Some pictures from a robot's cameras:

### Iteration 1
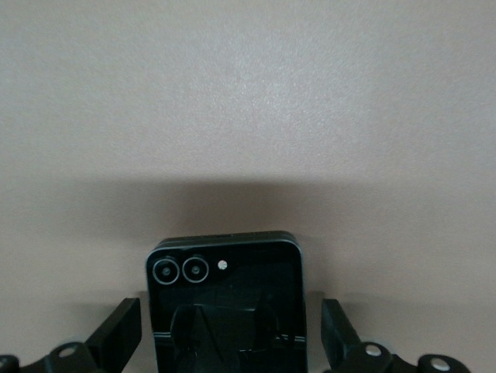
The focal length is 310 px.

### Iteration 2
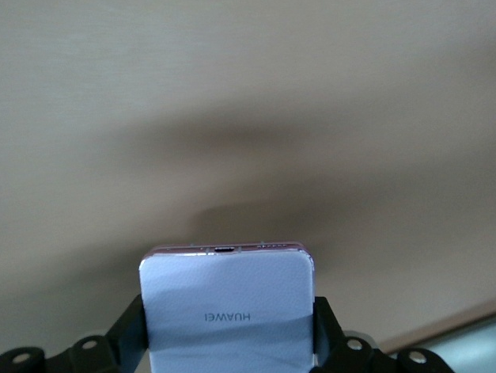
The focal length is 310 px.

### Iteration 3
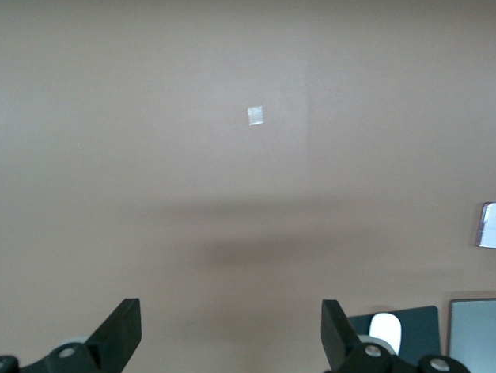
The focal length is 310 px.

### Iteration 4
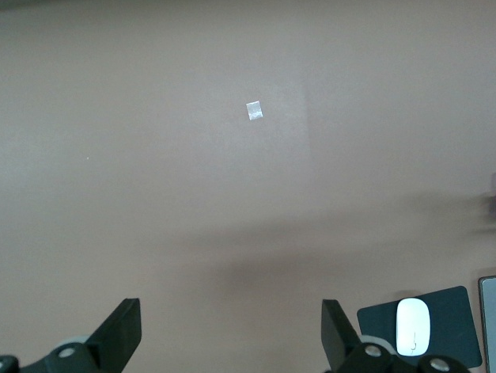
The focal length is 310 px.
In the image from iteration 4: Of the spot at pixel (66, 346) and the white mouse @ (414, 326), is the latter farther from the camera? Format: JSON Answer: {"result": true}
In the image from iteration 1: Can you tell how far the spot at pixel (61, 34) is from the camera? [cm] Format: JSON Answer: {"result_cm": 13.4}
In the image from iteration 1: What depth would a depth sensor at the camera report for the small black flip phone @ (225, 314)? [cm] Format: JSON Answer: {"result_cm": 12.9}
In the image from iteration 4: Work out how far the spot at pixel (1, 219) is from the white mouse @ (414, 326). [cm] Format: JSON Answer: {"result_cm": 81.1}
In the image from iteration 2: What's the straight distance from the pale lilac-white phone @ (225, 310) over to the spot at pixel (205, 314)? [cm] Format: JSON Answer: {"result_cm": 0.9}
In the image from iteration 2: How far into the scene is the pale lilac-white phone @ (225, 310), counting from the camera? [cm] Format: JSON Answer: {"result_cm": 12.9}
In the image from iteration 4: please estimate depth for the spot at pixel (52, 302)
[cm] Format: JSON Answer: {"result_cm": 60.9}
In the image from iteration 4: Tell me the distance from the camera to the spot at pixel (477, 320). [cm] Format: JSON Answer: {"result_cm": 55.4}
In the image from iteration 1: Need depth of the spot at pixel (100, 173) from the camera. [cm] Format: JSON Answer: {"result_cm": 14.2}
